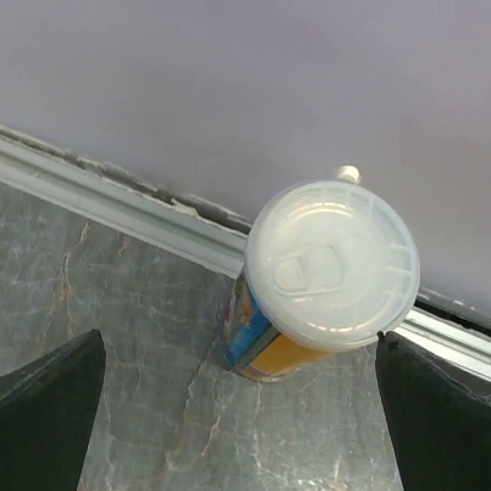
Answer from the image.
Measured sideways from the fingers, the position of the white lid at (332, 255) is 3 cm right.
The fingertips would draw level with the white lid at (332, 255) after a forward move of 4 cm.
